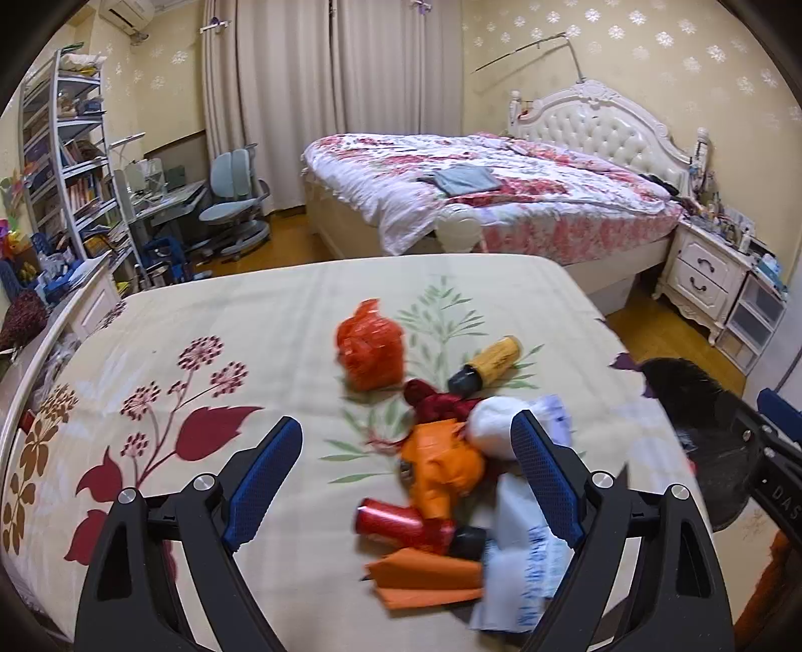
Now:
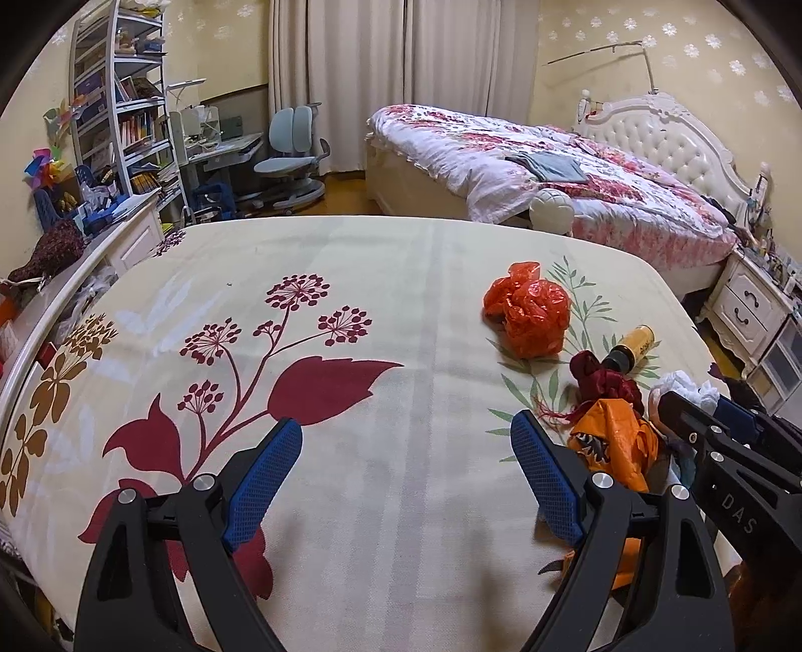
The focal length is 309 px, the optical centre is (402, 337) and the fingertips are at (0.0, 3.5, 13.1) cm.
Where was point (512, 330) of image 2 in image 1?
[347, 367]
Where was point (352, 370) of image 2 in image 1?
[227, 415]
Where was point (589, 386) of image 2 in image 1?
[420, 411]
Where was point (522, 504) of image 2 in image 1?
[344, 520]
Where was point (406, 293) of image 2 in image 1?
[277, 343]
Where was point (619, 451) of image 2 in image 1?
[417, 477]
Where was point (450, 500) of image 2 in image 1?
[286, 514]
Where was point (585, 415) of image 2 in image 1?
[408, 440]
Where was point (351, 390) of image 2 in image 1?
[225, 431]
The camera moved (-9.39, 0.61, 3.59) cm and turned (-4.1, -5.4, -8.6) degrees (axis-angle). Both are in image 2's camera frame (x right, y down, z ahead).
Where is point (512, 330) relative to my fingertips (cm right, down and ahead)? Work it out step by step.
Match in image 1: (347, 367)
Lens distortion: small
Corrected for the turn = (347, 367) rotated by (4.1, 5.4, 8.6) degrees = (375, 338)
Shift in x = 375 - 512 = -137 px
Pixels from centre = 375 - 402 = -27 px
Depth = (focal length * move right - pixels from centre * move ahead) / shift = (309 * (-9.39) - (-27) * 3.59) / (-137) = (-2901.51 - (-96.93)) / (-137) = -2804.58 / (-137) = 20.5 cm
Right of the camera ~ 7.6 cm
Down from the camera ~ -0.5 cm
Offset = (right, down, depth) - fingertips = (7.6, -0.5, 20.5) - (0.0, 3.5, 13.1) = (7.6, -4.0, 7.4) cm
Between the fingers? no
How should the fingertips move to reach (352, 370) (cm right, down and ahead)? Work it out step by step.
Match in image 1: (227, 415)
Lens distortion: too large to triangulate
Depth ~ 19.2 cm
Right of the camera = (x - centre x) * depth / focal length = (352 - 402) * 19.2 / 309 = -3.1 cm
Down from the camera = (y - centre y) * depth / focal length = (370 - 337) * 19.2 / 309 = 2.1 cm
Offset = (right, down, depth) - fingertips = (-3.1, 2.1, 19.2) - (0.0, 3.5, 13.1) = (-3.1, -1.4, 6.1) cm
Between the fingers? no
